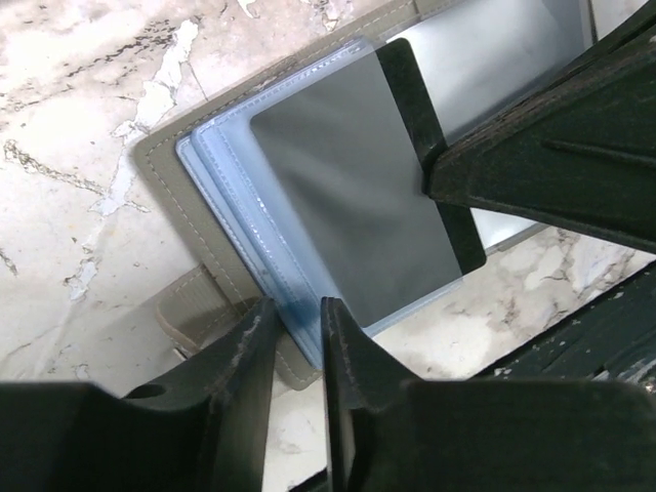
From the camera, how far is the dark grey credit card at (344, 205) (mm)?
147 mm.
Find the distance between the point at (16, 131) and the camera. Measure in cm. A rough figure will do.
11 cm.
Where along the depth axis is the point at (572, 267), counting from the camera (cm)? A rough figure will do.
23 cm.
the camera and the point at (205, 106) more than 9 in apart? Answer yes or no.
No.
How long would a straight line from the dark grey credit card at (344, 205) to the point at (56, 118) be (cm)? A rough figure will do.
9 cm.
